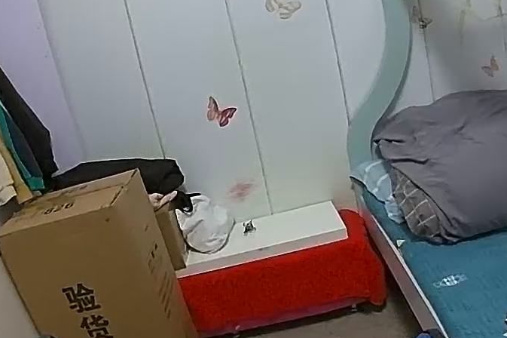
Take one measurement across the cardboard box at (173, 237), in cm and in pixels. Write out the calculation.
True size ≈ 25.3 cm
Edge pixels: (163, 205), (183, 267)
Apparent size = √((183 - 163)² + (267 - 205)²) = 65 px
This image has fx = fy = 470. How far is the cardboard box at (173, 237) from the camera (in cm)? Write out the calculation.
Distance = focal length × true size / apparent size = 470 × 25.3 / 65 = 182.9 cm
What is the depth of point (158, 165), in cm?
183.0
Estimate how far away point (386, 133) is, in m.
1.77
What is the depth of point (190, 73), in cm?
183.4
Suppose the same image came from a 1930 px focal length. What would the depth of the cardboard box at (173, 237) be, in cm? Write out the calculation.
Distance = focal length × true size / apparent size = 1930 × 25.3 / 65 = 751.2 cm
